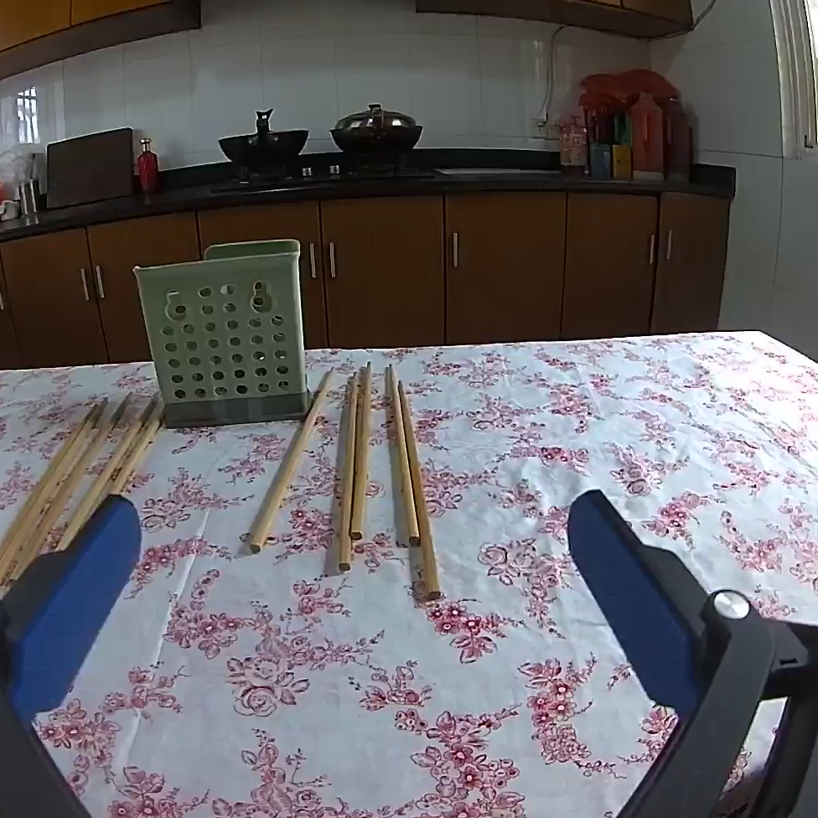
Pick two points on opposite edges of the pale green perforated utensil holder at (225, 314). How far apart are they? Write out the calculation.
True span ≈ 12.5 cm
Edges: (149, 341), (301, 327)
Span in pixels = √((301 − 149)² + (341 − 327)²) = 153 px
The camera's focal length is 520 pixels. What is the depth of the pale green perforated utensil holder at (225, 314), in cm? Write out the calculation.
Distance = focal length × true span / span in pixels = 520 × 12.5 / 153 = 42.5 cm
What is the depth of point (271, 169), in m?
1.66
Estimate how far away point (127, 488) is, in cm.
33.9
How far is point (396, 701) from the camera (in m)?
0.19
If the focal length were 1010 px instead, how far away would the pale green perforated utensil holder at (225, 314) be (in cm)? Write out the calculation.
Distance = focal length × true span / span in pixels = 1010 × 12.5 / 153 = 82.5 cm
